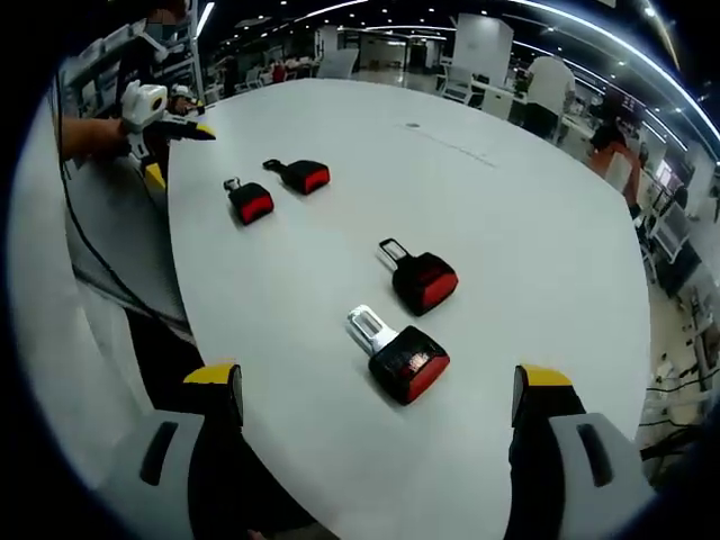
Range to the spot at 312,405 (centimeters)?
Maybe 16.7 centimeters.

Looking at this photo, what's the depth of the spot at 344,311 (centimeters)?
22.8 centimeters.

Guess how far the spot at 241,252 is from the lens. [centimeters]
Maybe 27.1 centimeters.

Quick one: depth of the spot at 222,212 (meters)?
Maybe 0.326 meters.

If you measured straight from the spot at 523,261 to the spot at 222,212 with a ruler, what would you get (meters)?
The distance is about 0.467 meters.

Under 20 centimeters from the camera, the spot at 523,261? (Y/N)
N

